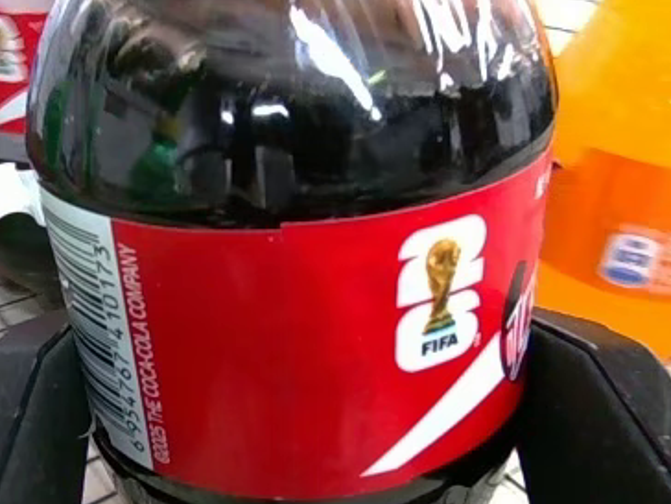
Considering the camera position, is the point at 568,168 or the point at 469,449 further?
the point at 568,168

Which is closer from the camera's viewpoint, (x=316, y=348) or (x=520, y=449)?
(x=316, y=348)

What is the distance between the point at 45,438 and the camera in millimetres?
74

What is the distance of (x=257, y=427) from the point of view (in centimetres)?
6.9

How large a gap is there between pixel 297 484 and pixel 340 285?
2.2cm

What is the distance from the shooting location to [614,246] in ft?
0.643

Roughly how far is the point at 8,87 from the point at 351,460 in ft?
0.535

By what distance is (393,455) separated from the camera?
0.239ft

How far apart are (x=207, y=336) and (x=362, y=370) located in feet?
0.048

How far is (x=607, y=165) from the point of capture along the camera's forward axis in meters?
0.190

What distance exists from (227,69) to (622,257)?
0.157m

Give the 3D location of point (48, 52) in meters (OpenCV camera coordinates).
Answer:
(-0.030, -0.021, 0.074)

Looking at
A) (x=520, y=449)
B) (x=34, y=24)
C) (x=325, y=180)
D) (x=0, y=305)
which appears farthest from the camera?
(x=0, y=305)

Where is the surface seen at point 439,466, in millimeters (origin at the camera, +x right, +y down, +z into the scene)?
(11, 22, 77)

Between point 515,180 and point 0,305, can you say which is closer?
point 515,180

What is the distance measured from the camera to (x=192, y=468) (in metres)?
0.073

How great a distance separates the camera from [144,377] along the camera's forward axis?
2.78 inches

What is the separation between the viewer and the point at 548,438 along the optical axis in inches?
3.41

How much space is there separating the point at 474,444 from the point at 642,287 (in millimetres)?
136

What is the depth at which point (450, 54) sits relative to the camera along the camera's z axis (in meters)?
0.069

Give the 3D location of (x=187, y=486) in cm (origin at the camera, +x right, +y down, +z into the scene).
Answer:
(-1.6, 2.5, 7.5)

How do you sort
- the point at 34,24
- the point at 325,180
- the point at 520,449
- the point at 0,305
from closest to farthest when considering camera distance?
1. the point at 325,180
2. the point at 520,449
3. the point at 34,24
4. the point at 0,305

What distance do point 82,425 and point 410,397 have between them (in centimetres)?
4.3
